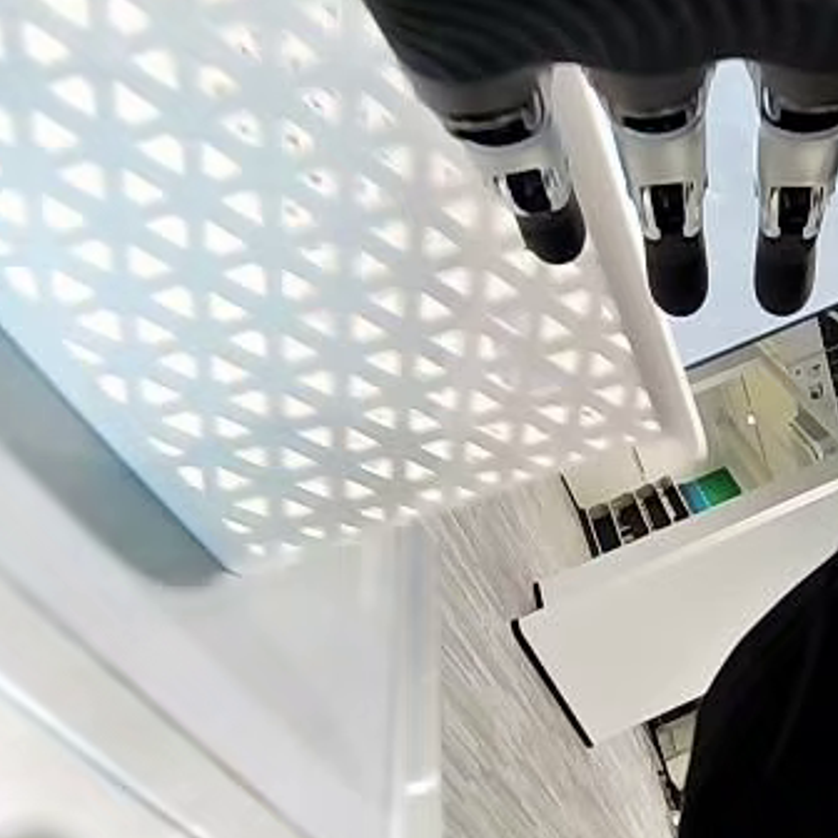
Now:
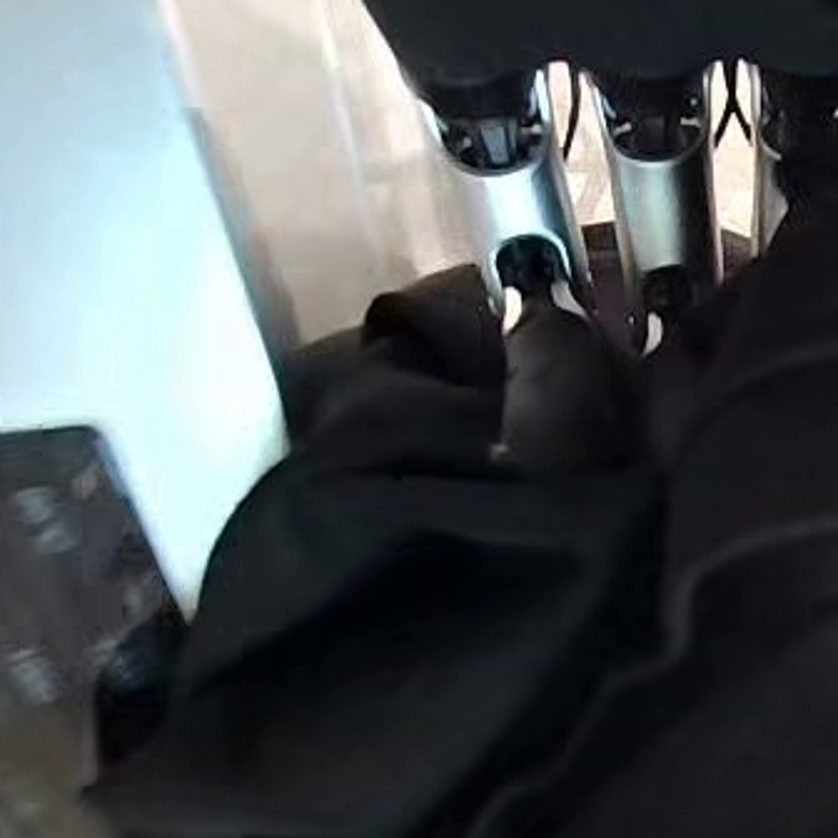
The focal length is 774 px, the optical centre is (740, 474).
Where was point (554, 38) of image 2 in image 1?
on the gripper
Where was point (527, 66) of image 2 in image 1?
on the gripper
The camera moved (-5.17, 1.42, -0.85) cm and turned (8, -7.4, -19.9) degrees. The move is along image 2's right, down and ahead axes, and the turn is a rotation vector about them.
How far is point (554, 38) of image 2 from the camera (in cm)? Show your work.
In image 1: it moves with the camera, so can't triangulate
Estimated depth ~ 7.6 cm
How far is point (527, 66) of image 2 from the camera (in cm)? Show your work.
In image 1: it moves with the camera, so can't triangulate
Estimated depth ~ 8.0 cm
